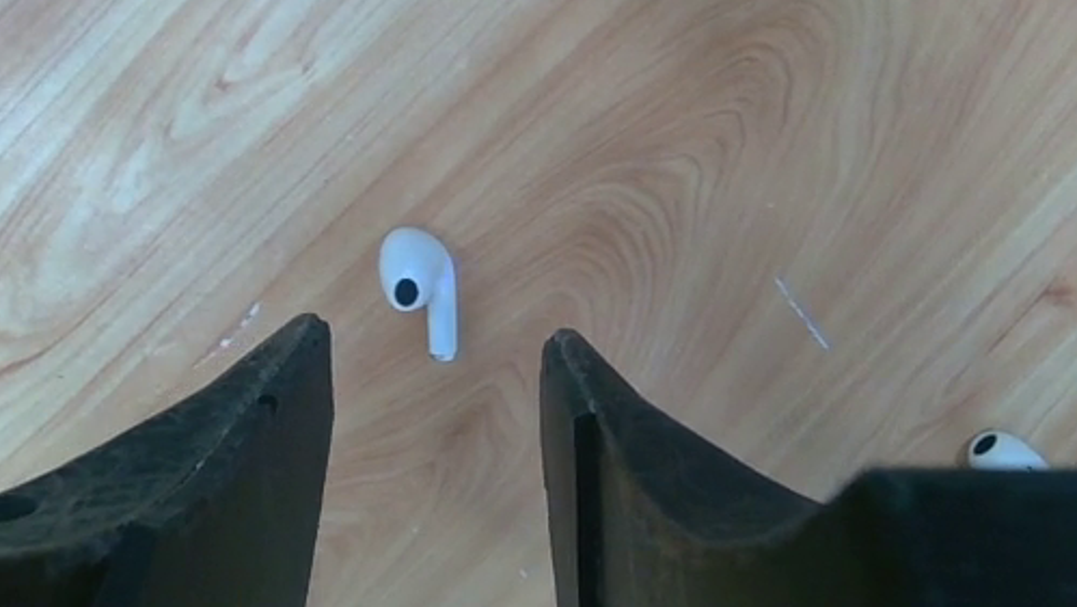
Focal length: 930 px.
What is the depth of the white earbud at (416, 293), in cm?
19.6
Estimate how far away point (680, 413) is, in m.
0.22
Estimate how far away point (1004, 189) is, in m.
0.22
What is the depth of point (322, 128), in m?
0.20
